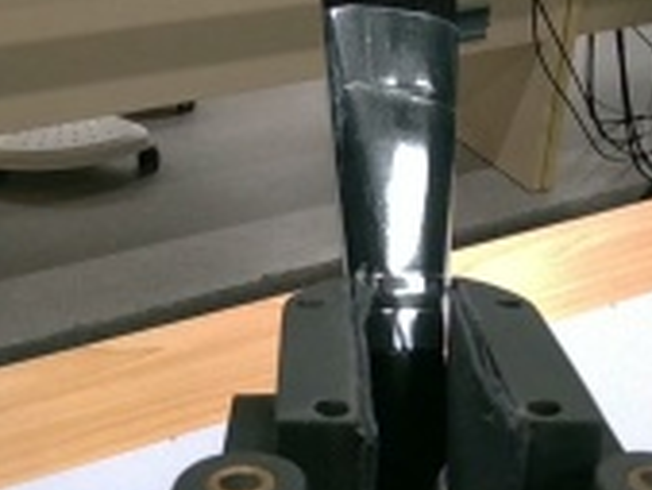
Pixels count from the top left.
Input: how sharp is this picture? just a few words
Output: a bit blurry and low-res
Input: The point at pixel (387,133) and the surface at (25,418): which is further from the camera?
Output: surface at (25,418)
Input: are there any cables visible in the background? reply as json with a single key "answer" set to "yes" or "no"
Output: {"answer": "yes"}
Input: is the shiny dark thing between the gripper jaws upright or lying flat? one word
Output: upright
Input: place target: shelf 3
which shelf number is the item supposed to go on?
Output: it should go on shelf 3.
